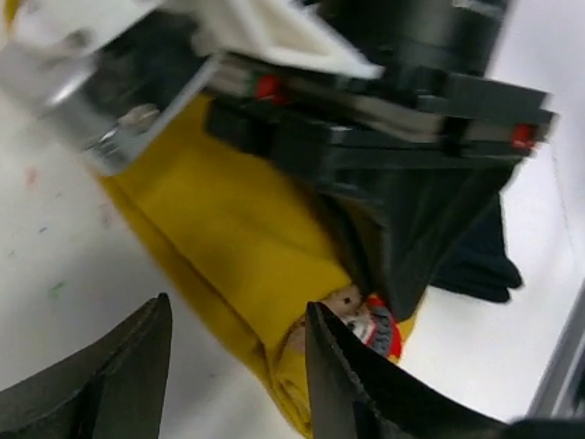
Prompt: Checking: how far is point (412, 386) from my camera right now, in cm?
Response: 8.8

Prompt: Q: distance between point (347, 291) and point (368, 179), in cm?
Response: 8.4

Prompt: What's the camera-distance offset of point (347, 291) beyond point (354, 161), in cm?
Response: 8.8

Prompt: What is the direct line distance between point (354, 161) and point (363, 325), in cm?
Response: 9.7

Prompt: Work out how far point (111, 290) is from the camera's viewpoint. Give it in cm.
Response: 18.5

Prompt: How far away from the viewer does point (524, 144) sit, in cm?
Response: 18.6

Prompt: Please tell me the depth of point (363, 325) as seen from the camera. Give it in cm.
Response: 21.7

